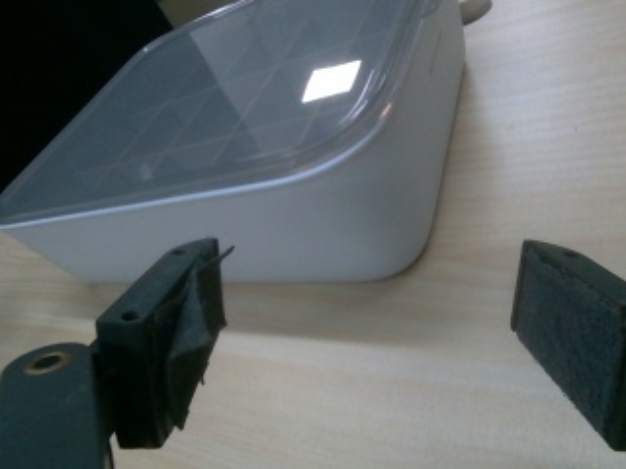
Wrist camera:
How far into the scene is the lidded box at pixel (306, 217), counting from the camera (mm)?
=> Around 188 mm
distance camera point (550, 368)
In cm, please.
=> Around 8.4 cm
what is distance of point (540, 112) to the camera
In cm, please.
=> Around 23.7 cm
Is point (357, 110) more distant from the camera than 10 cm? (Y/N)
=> Y
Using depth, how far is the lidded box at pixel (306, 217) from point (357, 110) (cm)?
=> Around 5.2 cm
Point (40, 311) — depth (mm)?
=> Around 363 mm
